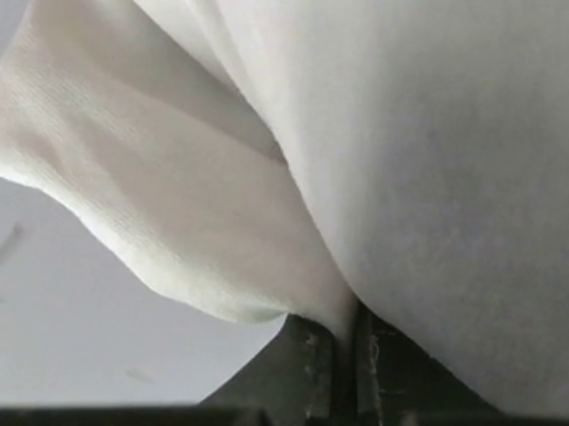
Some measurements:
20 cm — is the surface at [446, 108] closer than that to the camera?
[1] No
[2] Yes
2
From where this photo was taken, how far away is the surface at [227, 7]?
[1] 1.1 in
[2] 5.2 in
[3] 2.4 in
2
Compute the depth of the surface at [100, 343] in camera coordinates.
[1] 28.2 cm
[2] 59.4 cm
1
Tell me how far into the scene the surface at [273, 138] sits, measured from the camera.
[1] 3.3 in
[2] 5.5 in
2
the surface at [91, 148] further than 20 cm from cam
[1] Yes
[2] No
2
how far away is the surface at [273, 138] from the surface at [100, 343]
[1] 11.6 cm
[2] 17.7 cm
2
